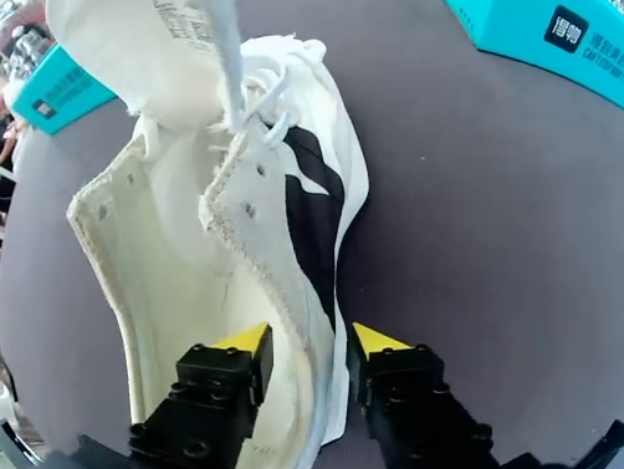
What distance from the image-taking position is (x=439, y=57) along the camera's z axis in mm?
187

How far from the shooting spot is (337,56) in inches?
8.03

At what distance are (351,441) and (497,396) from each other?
0.336 ft

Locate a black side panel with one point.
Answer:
[316,227]

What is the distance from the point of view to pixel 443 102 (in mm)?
175

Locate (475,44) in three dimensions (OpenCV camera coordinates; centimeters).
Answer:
(17.5, -20.2, 18.2)

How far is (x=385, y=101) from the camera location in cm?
18.2

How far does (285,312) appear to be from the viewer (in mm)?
65

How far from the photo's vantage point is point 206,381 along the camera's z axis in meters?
0.069

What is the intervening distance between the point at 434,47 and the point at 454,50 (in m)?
0.023

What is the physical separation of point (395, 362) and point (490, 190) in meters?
0.143

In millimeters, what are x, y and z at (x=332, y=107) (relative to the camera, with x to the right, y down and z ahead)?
(12, -72, 136)

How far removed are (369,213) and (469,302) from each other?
87 millimetres

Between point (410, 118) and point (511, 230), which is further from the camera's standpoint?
point (410, 118)

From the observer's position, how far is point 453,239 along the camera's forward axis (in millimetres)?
150

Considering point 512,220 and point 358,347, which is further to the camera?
point 512,220

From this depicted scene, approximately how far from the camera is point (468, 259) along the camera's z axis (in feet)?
0.475

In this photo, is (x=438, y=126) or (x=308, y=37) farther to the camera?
(x=308, y=37)
